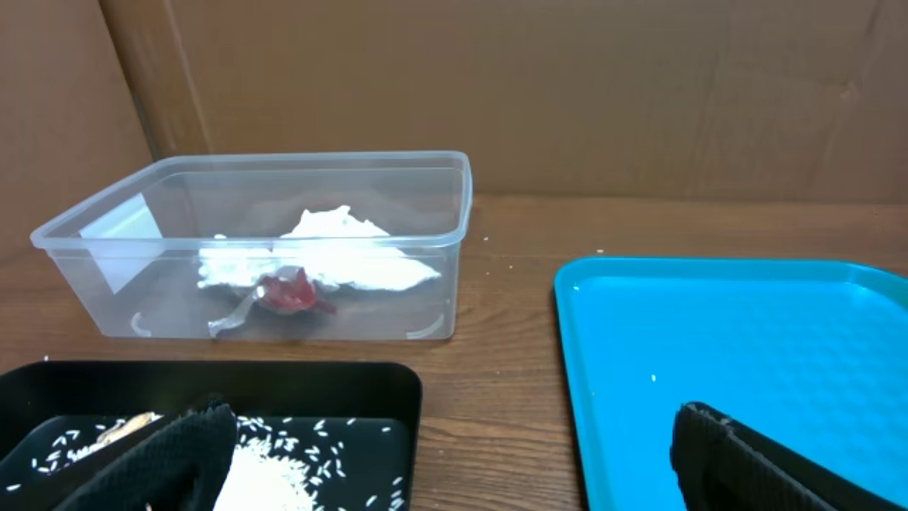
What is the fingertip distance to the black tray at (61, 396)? About 33.7cm.
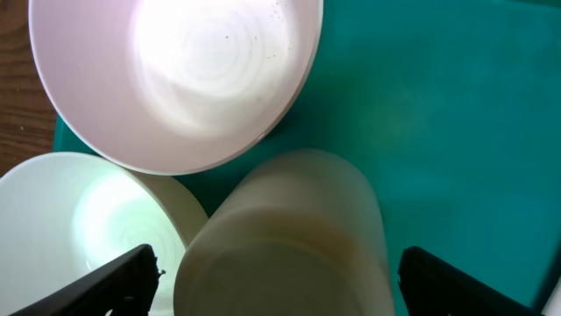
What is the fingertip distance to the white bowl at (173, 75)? About 11.1cm.
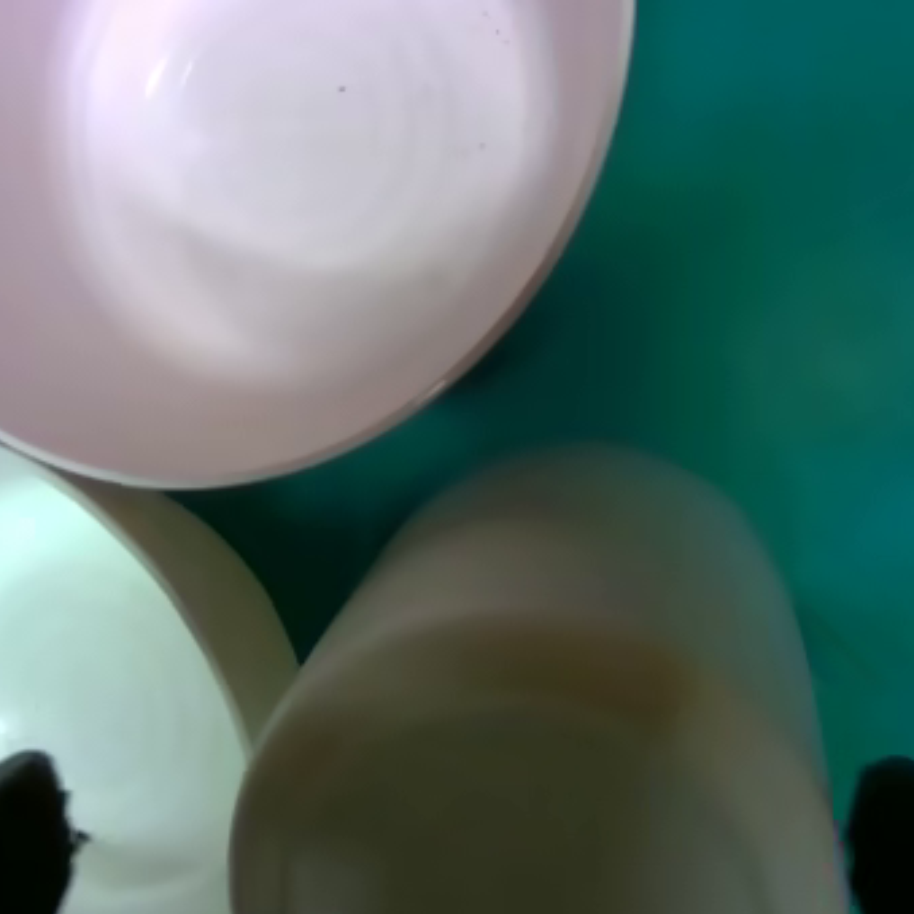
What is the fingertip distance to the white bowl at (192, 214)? About 11.4cm.
